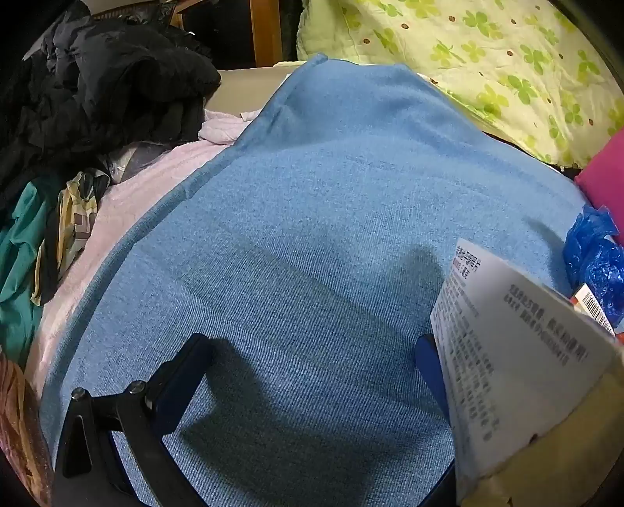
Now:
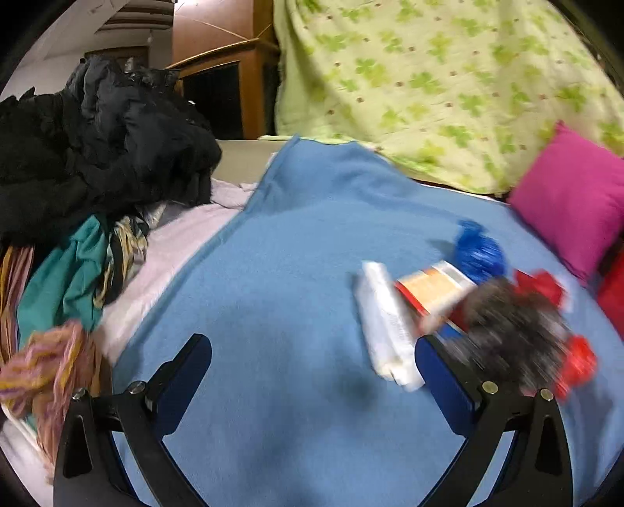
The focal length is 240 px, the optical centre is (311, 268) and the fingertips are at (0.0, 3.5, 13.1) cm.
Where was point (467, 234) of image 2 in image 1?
[594, 235]
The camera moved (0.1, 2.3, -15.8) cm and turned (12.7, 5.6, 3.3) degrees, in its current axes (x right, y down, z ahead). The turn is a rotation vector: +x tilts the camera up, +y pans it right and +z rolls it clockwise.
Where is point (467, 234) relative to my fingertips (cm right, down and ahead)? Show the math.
Same point in image 1: (594, 235)
Lens distortion: too large to triangulate
Estimated depth ≈ 25.4 cm
Right of the camera ≈ 19.7 cm
Down from the camera ≈ -4.2 cm
From the fingertips = (right, down, depth) - fingertips = (19.7, -4.2, 25.4) - (0.0, 3.5, 13.1) = (19.7, -7.7, 12.3) cm
Is that point where the fingertips would close? no
